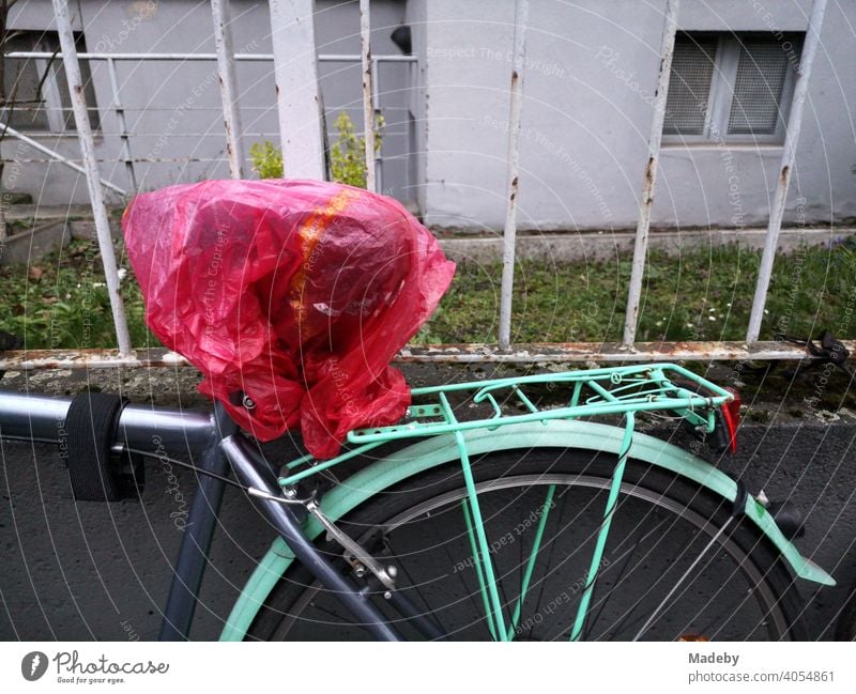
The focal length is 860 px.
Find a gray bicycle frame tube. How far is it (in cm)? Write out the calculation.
Location: (197, 535)
Edges: (173, 639), (225, 409)
Size in pixels = √((225 - 173)² + (639 - 409)²) = 236 px
Actual size ≈ 28.2 cm
Distance from the camera = focal length · actual size / size in pixels = 860 · 28.2 / 236 = 102.8 cm
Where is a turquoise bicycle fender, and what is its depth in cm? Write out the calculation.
Location: (503, 442)
Edges: (272, 544), (721, 472)
Size in pixels = √((721 - 272)² + (544 - 472)²) = 455 px
Actual size ≈ 54.3 cm
Distance from the camera = focal length · actual size / size in pixels = 860 · 54.3 / 455 = 102.6 cm
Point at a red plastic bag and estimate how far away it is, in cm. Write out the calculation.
Location: (289, 296)
Edges: (122, 219), (398, 348)
Size in pixels = √((398 - 122)² + (348 - 219)²) = 305 px
Actual size ≈ 31.2 cm
Distance from the camera = focal length · actual size / size in pixels = 860 · 31.2 / 305 = 88.0 cm
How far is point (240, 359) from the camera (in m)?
0.875
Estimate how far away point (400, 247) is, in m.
0.886
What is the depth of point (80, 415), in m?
0.945
